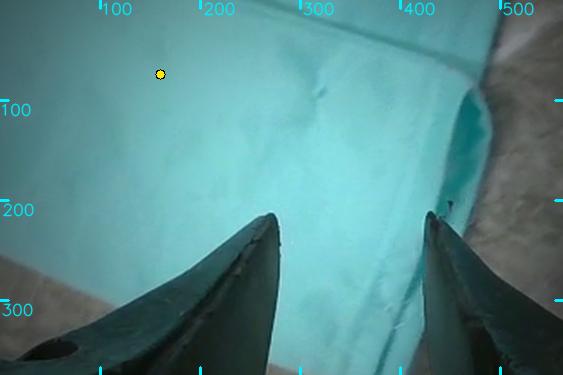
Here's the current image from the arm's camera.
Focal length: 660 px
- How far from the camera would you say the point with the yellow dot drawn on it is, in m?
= 0.23
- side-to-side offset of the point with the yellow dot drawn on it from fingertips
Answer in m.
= 0.07 left
